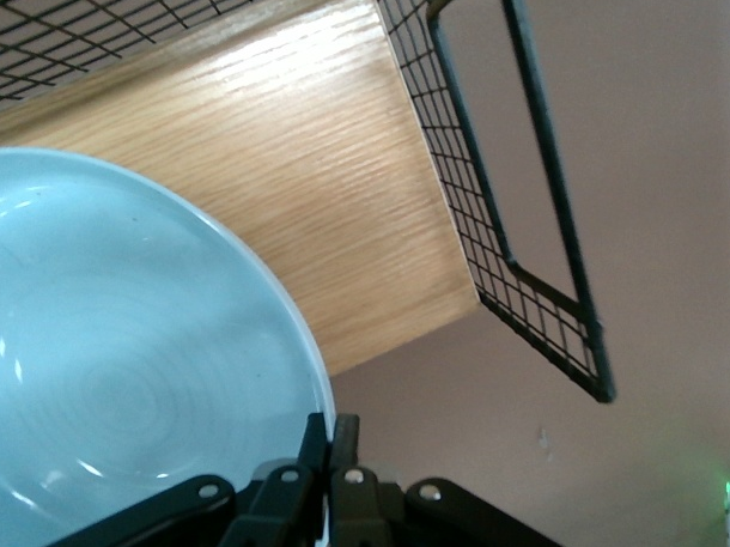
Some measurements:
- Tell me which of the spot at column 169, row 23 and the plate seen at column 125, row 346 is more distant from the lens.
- the spot at column 169, row 23
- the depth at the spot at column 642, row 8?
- around 0.347m
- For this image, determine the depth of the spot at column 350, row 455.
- around 0.130m
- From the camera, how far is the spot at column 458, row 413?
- around 0.430m
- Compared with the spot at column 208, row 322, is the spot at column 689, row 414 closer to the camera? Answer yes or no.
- no
